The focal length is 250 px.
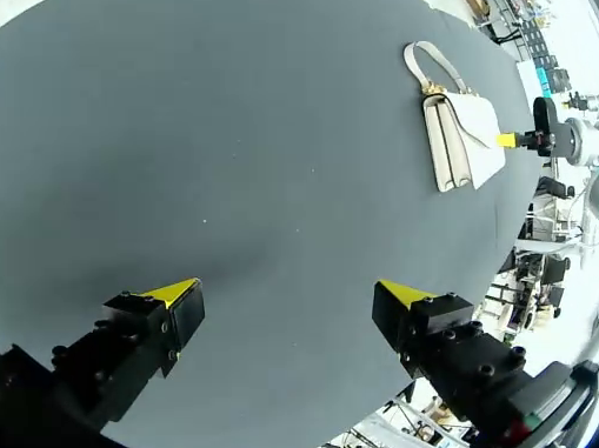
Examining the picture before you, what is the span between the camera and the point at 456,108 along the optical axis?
268 mm

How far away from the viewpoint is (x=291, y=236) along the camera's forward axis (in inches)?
8.68

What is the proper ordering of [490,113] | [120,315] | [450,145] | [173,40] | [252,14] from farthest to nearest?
1. [490,113]
2. [450,145]
3. [252,14]
4. [173,40]
5. [120,315]

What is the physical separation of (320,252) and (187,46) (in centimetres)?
22.5

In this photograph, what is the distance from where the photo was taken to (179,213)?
17.5cm

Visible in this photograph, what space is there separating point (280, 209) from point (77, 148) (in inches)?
7.18

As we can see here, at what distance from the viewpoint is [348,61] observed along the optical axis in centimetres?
23.1

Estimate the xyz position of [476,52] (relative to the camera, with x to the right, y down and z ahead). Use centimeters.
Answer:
(48.9, -43.9, 42.0)

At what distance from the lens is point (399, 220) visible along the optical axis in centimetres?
28.3

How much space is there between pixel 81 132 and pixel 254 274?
0.190 m

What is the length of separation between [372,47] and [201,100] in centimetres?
22.4

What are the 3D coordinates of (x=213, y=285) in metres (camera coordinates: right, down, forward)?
(-0.070, 0.052, 0.193)

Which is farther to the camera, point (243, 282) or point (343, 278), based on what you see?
point (343, 278)

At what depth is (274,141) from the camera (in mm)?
204

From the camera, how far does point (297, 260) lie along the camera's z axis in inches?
8.88

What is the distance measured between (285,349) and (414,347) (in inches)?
7.40

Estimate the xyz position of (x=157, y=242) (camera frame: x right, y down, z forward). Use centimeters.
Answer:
(-10.9, 1.7, 17.0)

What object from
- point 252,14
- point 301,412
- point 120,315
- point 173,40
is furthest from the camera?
point 301,412

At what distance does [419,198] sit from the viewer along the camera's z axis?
299mm

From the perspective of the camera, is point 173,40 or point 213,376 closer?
point 173,40

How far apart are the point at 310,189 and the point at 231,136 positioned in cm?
8.4

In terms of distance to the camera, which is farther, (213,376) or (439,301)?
(213,376)

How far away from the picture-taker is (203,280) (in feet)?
0.621
